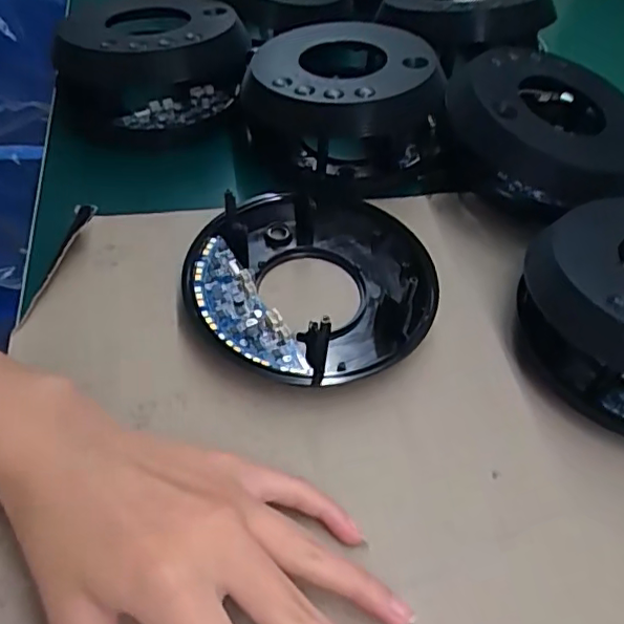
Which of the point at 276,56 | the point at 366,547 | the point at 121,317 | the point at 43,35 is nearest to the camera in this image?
the point at 366,547

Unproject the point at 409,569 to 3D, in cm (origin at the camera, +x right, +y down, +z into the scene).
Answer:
(3.9, 10.3, 24.0)

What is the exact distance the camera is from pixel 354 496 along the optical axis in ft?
0.850

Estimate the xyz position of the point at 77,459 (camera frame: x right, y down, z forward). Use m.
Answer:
(-0.085, 0.053, 0.216)

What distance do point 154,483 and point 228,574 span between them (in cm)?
4.1

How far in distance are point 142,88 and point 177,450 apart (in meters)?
0.256

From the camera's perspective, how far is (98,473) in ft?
0.704

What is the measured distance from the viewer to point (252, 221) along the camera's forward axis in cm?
35.6

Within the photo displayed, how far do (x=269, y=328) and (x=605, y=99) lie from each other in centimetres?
24.6

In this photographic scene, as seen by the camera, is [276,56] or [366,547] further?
[276,56]

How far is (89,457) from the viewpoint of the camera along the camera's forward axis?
218 mm

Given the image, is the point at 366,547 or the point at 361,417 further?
the point at 361,417

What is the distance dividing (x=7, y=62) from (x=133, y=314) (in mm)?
836

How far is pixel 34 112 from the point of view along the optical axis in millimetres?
1015

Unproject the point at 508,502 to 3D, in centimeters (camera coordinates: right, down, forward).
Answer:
(8.6, 8.4, 26.4)

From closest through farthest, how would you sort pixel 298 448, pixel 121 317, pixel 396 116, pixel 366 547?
pixel 366 547, pixel 298 448, pixel 121 317, pixel 396 116

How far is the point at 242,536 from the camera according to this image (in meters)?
0.209

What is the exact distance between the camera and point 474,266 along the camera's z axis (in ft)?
1.155

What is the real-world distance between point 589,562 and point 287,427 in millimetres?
140

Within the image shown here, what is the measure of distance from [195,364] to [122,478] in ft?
0.275

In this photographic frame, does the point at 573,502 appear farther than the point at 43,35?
No

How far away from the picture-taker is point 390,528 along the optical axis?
252mm

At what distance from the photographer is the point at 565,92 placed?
0.387m
